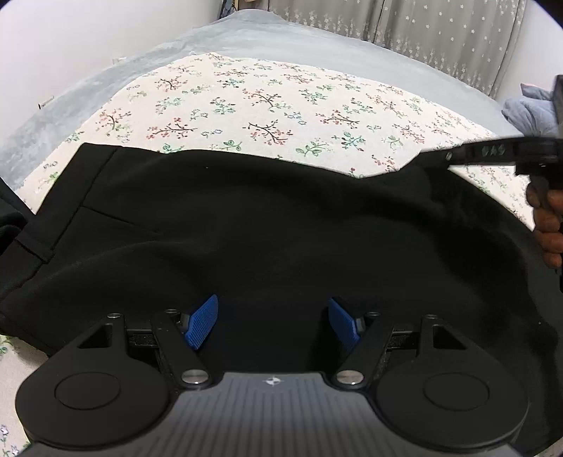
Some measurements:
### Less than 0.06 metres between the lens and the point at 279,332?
no

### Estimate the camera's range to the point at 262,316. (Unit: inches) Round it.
6 inches.

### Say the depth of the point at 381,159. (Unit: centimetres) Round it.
Maybe 27 centimetres.

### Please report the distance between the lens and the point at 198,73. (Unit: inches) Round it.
The camera is 14 inches from the point at 198,73.

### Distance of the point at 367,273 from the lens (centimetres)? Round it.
The depth is 16 centimetres.

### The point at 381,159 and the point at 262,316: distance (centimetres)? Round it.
Estimated: 23 centimetres.

